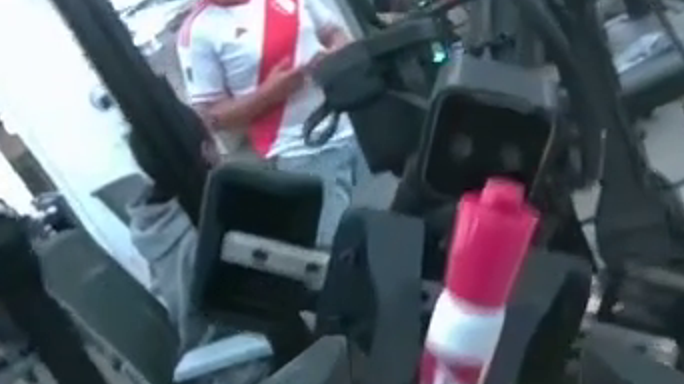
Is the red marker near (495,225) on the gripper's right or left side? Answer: right
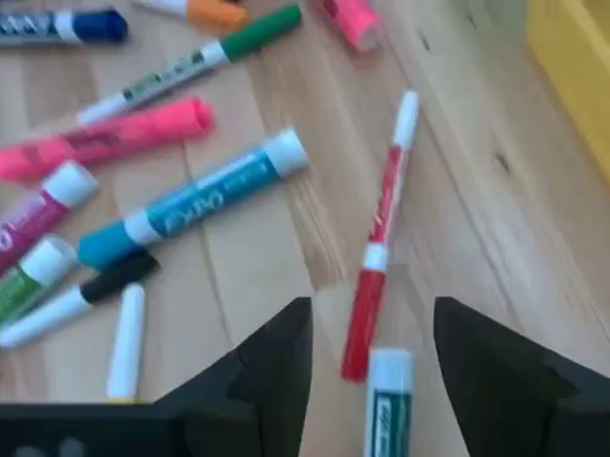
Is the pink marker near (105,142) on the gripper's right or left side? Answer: left
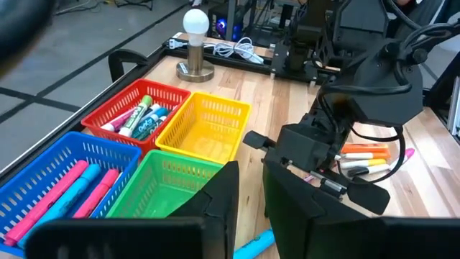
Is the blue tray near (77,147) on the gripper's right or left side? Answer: left
